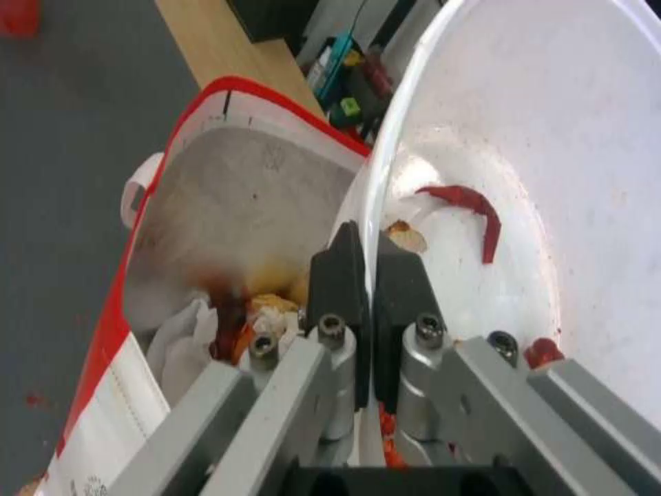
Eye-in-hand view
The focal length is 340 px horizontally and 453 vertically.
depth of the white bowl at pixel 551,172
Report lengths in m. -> That's 0.221 metres.
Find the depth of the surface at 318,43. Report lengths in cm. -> The depth is 110.9 centimetres.
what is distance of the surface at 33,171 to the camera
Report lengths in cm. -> Depth: 38.0 centimetres.
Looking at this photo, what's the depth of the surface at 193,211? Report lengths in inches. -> Approximately 11.5 inches.
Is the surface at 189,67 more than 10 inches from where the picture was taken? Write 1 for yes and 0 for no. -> 1
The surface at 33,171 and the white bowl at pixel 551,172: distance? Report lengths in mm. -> About 514 millimetres.
